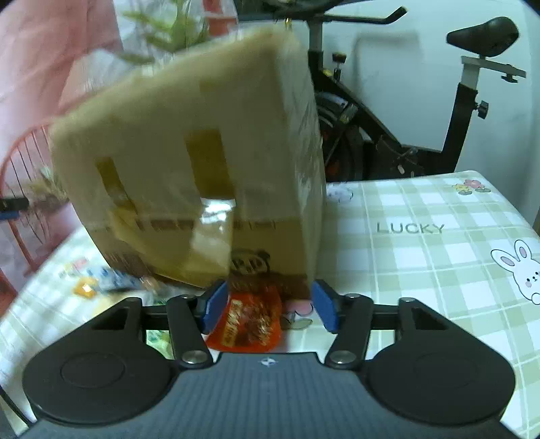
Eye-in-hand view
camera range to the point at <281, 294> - 9.2 in
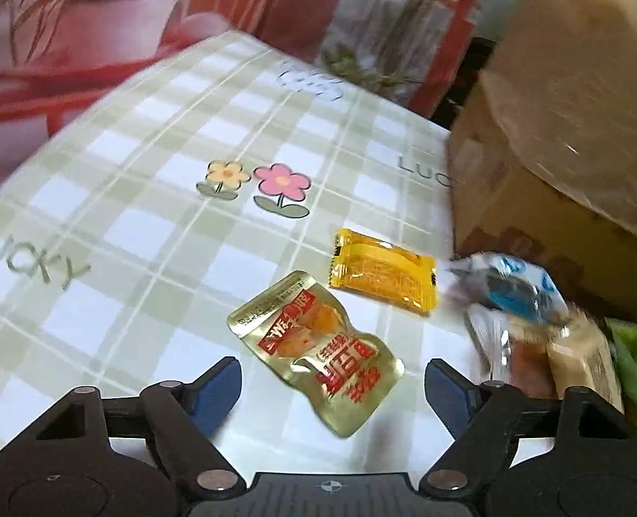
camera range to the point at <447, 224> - 11.8 in
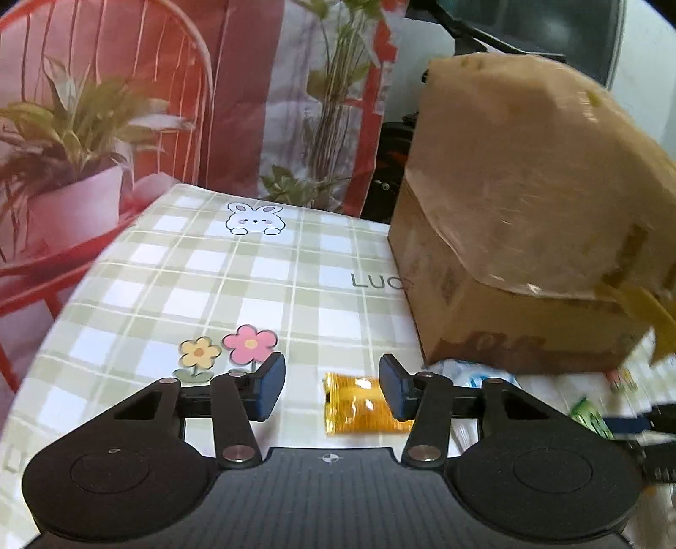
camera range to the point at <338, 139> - 25.3 in
